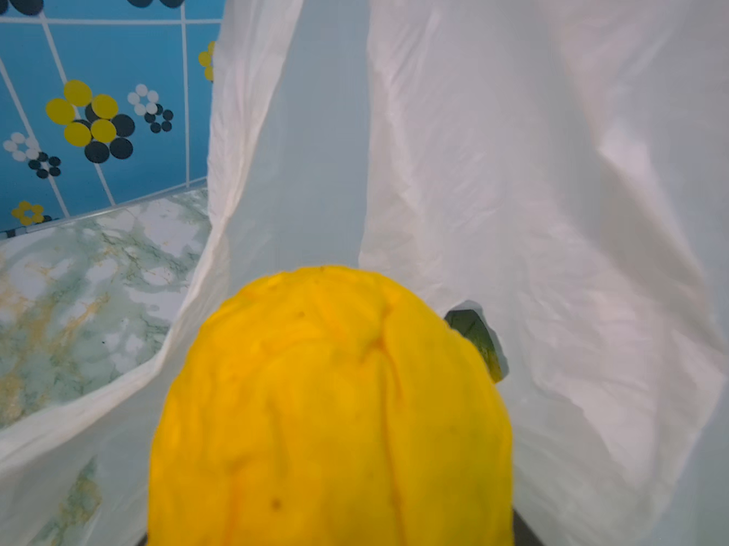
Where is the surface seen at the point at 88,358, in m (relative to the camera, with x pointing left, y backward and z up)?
(0.230, -0.285, -0.067)

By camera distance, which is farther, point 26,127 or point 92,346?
point 26,127

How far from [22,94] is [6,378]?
306mm

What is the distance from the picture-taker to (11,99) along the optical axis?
0.370m

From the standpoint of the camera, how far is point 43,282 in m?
0.331

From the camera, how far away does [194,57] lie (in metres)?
0.468

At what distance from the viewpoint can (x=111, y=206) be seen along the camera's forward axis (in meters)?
0.497

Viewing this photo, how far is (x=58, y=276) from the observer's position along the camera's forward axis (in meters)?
0.340

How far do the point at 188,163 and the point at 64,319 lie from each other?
30.6cm

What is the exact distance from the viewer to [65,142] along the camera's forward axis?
0.423m

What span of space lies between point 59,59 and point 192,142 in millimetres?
174

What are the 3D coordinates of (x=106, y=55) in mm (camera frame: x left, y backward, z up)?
(306, -406, 243)

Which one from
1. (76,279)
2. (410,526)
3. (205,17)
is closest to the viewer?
(410,526)

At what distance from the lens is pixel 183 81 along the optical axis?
47.5 centimetres

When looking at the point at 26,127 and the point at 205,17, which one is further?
the point at 205,17

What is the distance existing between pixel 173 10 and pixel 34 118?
0.667 feet

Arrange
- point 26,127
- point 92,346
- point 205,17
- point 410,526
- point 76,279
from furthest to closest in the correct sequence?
1. point 205,17
2. point 26,127
3. point 76,279
4. point 92,346
5. point 410,526

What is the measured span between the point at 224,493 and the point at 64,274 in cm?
40.7

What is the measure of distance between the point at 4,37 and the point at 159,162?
19.6cm

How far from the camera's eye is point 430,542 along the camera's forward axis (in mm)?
55

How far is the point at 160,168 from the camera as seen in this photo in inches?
20.31

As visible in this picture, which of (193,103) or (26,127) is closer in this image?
(26,127)

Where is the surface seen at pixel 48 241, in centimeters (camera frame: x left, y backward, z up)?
(34.8, -37.1, 3.2)
